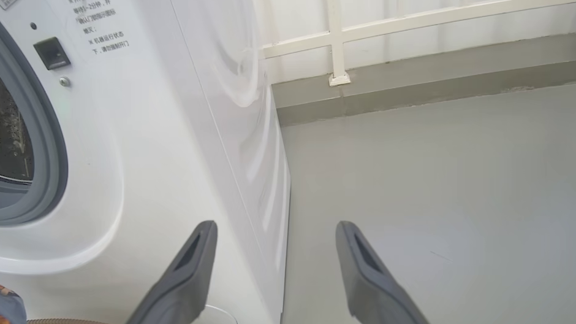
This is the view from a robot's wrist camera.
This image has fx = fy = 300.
Checking pixel (x=510, y=199) against pixel (x=89, y=121), the one with less depth is pixel (x=89, y=121).
In this image, pixel (x=89, y=308) is behind pixel (x=24, y=212) by roughly 8.4 cm.
Between pixel (x=550, y=61) and pixel (x=91, y=305), the lens is nearest to pixel (x=91, y=305).
